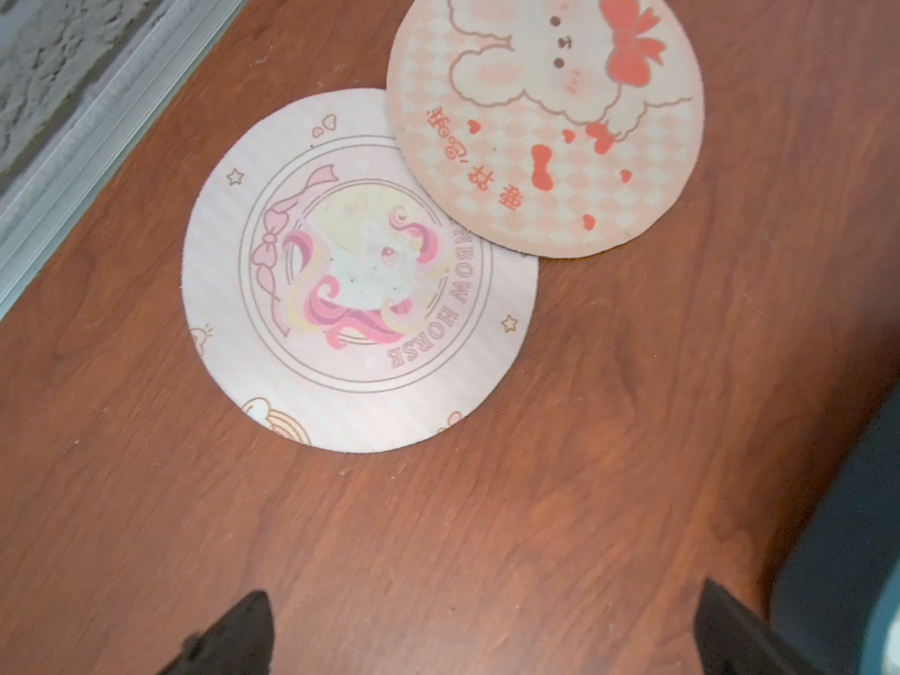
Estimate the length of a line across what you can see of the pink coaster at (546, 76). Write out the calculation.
Real size ≈ 17.6 cm
Edge pixels: (390, 110), (703, 110)
Size in the image = 703 - 390 = 313 px
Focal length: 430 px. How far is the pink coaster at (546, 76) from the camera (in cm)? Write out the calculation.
Depth = focal length · real size / size in the image = 430 · 17.6 / 313 = 24.2 cm
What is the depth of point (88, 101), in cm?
22.7
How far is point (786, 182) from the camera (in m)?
0.245
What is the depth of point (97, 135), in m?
0.223
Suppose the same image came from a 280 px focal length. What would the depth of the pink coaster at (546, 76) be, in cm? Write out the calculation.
Depth = focal length · real size / size in the image = 280 · 17.6 / 313 = 15.7 cm
